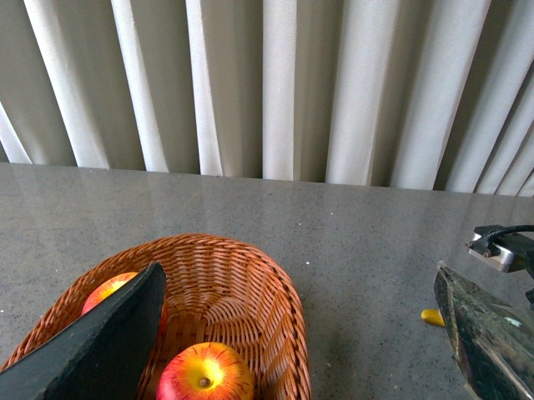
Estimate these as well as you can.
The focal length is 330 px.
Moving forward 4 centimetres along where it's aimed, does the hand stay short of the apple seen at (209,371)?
yes
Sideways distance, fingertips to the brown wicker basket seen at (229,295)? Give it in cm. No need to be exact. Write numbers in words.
left five centimetres
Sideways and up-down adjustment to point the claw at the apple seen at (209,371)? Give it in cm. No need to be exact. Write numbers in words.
left five centimetres, down sixteen centimetres
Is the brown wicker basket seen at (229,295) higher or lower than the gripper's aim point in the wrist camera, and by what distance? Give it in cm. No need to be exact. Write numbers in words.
down twenty-two centimetres
